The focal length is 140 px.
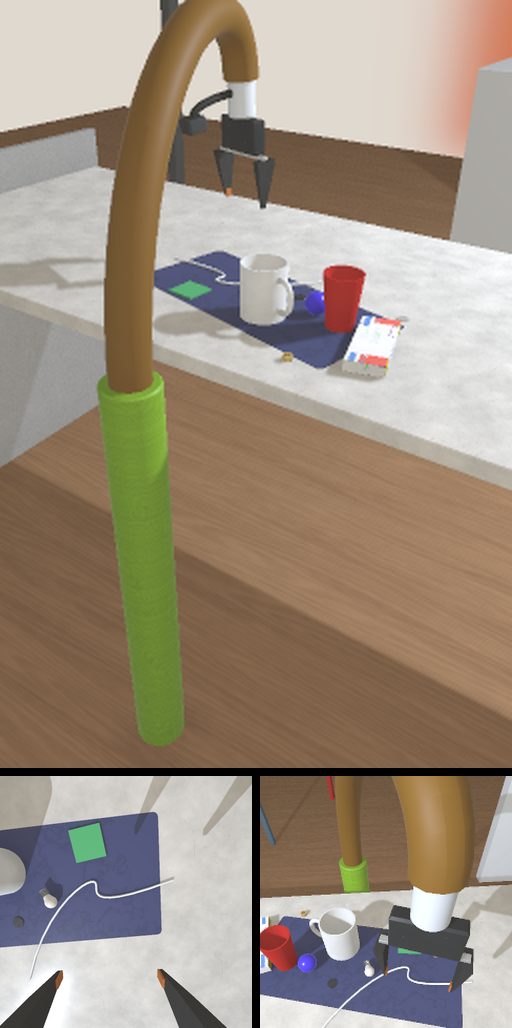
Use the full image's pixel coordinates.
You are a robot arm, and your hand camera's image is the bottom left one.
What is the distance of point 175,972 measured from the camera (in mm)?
307

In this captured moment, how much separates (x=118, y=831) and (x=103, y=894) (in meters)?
0.110

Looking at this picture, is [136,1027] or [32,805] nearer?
[32,805]

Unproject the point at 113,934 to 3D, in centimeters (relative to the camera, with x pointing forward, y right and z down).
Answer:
(27.8, -2.7, 6.2)

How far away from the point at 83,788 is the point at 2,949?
1.094ft

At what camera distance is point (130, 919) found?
27.5 centimetres

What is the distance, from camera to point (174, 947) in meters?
0.295

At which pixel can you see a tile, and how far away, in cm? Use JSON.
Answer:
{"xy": [87, 843], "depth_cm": 23.7}

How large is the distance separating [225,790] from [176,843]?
103 millimetres

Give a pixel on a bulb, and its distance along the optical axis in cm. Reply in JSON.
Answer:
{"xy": [48, 899], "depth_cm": 23.4}

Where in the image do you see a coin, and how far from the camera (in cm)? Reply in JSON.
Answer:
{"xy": [17, 922], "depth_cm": 25.3}

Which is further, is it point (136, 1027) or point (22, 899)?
point (136, 1027)

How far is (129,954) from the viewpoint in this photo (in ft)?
0.950

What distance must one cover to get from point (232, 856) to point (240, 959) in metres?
0.197

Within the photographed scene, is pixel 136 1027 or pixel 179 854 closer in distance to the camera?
pixel 179 854

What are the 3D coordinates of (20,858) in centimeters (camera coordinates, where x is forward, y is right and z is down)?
(23.4, -18.7, -7.6)

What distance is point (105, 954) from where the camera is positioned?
0.935ft

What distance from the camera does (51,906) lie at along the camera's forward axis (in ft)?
0.776

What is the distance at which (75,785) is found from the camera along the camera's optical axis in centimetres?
22.2

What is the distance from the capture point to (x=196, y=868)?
26.8cm
